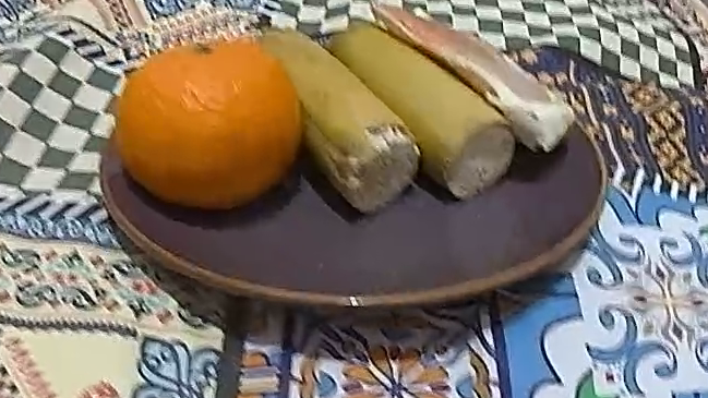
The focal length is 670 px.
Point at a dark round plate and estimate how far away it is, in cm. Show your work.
Pixel: (300, 249)
Edges: (123, 233), (598, 212)
Size in pixels = sqrt((598 - 123)^2 + (233 - 212)^2) = 475 px
Actual size ≈ 15.8 cm
Distance = focal length * actual size / size in pixels = 670 * 15.8 / 475 = 22.3 cm
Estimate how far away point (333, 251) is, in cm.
22.2
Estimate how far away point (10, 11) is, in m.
0.299
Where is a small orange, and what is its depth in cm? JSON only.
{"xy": [210, 121], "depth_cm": 20.1}
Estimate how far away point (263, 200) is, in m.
0.237
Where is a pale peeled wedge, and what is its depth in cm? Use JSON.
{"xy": [537, 116], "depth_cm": 24.1}
